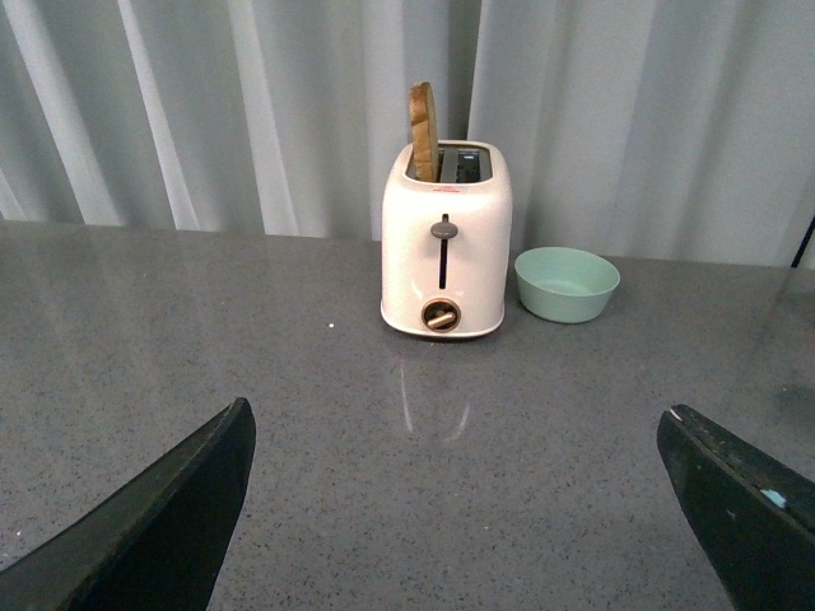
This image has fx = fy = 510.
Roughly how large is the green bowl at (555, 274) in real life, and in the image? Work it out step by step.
Real size ~ 11.1 cm
Edge pixels: (518, 285), (616, 285)
Size in pixels = 616 - 518 = 98 px
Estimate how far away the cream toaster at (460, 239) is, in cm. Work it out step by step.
Real size ~ 12.1 cm
Edge pixels: (382, 238), (508, 240)
Size in pixels = sqrt((508 - 382)**2 + (240 - 238)**2) = 126 px
Distance = focal length * real size / size in pixels = 510 * 12.1 / 126 = 49.0 cm
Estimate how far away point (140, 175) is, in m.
0.78
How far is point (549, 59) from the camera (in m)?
0.62
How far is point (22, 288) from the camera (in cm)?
65.7
